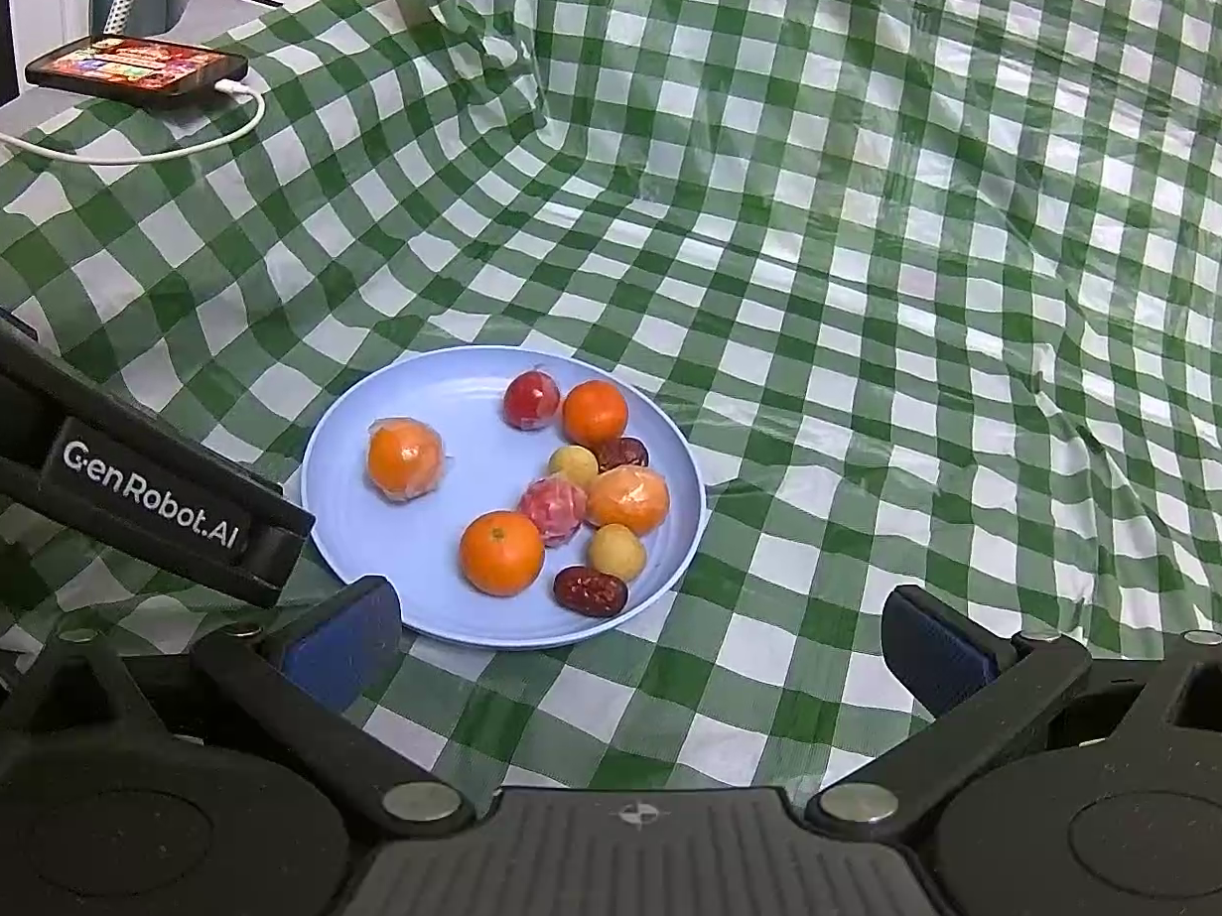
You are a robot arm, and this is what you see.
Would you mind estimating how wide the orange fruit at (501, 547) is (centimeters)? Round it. 4 cm or so.
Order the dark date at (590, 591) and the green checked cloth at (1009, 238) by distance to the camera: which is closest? It looks like the dark date is nearer.
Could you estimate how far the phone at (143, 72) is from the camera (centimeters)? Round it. Looks like 34 cm.
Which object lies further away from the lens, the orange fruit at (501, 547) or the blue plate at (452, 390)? The blue plate is farther.
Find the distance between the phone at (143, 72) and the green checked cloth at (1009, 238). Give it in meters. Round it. It's about 0.68 m.
